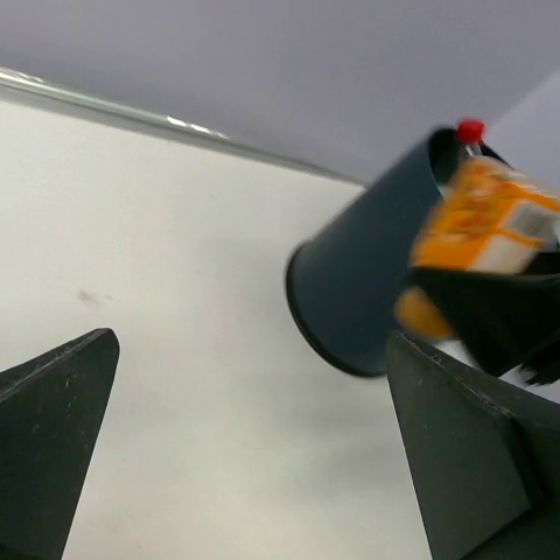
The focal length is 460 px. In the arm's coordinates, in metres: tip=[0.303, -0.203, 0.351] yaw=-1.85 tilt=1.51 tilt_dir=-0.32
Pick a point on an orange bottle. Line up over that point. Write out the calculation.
Orange bottle: at (484, 222)
Where the gripper would land: (57, 500)
Offset right in the image ~ 0.150 m
Offset up in the image ~ 0.117 m
Image right, in the arm's axes = (cos(yaw), sin(yaw)) = (cos(-1.85), sin(-1.85)) = (-0.276, -0.961)
Image up, in the arm's axes = (-sin(yaw), cos(yaw)) = (0.961, -0.276)
Move = offset right * image right + offset up * image up = 0.150 * (-0.276, -0.961) + 0.117 * (0.961, -0.276) = (0.071, -0.176) m
Target = tip + move = (0.303, -0.203) + (0.071, -0.176) = (0.374, -0.379) m
Length of the move = sqrt(0.071**2 + (-0.176)**2) = 0.190 m
Lined up before the move (within 0.02 m)? 0.190 >= 0.02, so no
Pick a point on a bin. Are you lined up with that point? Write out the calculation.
Bin: at (361, 280)
Where the gripper would land: (57, 500)
Offset right in the image ~ 0.247 m
Offset up in the image ~ 0.237 m
Image right, in the arm's axes = (cos(yaw), sin(yaw)) = (cos(-1.85), sin(-1.85)) = (-0.276, -0.961)
Image up, in the arm's axes = (-sin(yaw), cos(yaw)) = (0.961, -0.276)
Move = offset right * image right + offset up * image up = 0.247 * (-0.276, -0.961) + 0.237 * (0.961, -0.276) = (0.160, -0.303) m
Target = tip + move = (0.303, -0.203) + (0.160, -0.303) = (0.463, -0.506) m
Length of the move = sqrt(0.160**2 + (-0.303)**2) = 0.343 m
Lined up (within 0.02 m)? 0.343 >= 0.02, so no
